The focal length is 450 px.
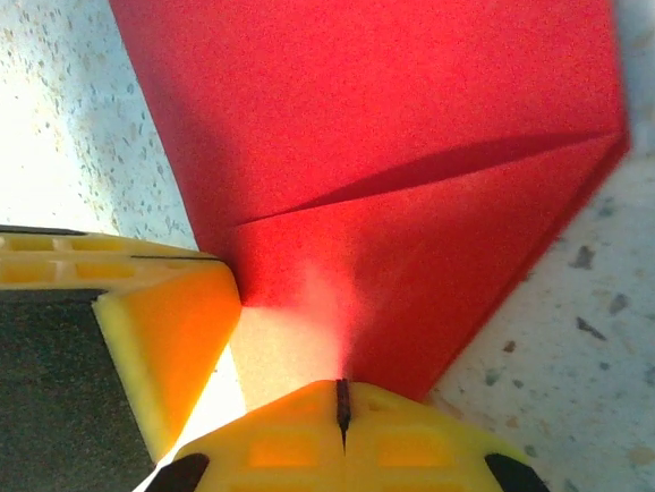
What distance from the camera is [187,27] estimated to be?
9.3 cm

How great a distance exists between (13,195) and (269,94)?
7.00 inches

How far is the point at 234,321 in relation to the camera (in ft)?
0.343

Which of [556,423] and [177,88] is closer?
[556,423]

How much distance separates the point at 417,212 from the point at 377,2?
0.104ft

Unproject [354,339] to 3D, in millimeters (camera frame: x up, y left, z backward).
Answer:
(-18, -5, -87)

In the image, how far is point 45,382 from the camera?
0.068 m

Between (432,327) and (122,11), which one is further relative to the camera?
(122,11)

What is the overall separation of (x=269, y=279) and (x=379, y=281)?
0.030 meters

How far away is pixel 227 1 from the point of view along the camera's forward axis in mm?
84

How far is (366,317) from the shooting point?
83 mm

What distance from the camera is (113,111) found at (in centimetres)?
12.3

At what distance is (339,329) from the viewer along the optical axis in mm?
89

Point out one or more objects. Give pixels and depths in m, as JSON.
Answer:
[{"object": "plain paper", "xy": [372, 90], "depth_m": 0.070}]

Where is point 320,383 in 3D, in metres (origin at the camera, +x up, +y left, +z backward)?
(-0.027, 0.001, -0.088)

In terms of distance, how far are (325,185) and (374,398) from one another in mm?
40

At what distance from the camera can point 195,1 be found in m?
0.089
